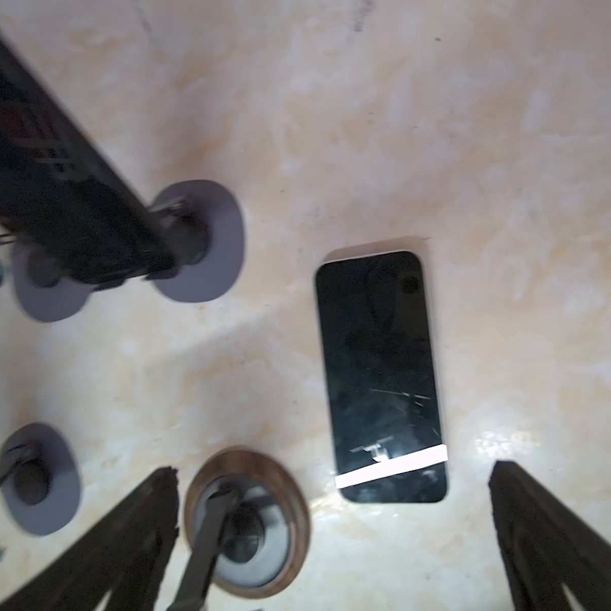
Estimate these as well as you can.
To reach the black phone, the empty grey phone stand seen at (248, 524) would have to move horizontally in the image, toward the right.
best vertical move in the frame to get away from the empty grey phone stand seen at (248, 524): up
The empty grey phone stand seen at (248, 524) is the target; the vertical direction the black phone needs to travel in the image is down.
